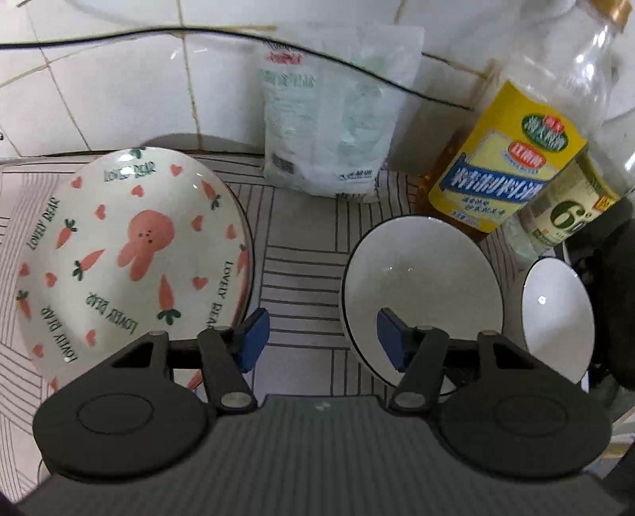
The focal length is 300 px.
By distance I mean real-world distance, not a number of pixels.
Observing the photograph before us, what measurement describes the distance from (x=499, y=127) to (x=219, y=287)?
0.206 m

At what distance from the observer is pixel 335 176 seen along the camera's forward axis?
0.706 ft

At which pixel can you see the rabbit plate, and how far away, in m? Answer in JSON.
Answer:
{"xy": [131, 254], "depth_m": 0.189}

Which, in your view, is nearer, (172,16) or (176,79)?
(172,16)

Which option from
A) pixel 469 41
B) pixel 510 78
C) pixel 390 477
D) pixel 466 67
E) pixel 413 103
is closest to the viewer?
pixel 390 477

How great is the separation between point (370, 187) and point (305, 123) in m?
0.080

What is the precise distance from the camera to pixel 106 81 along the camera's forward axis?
0.180 metres

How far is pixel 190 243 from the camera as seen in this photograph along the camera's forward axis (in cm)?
20.0

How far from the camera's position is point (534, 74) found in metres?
0.118

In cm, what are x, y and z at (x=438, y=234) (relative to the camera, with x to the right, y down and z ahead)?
(8.5, -0.9, 20.0)

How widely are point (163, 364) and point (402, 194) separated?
258mm

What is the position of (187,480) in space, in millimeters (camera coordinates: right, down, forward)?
(-23, 41, 36)

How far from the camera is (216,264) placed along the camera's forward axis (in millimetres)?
190

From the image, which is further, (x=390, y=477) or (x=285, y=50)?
(x=285, y=50)

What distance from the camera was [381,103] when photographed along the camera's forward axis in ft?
0.574

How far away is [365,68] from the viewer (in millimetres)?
158

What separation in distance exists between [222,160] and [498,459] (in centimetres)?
28.6

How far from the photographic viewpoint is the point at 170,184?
207 mm
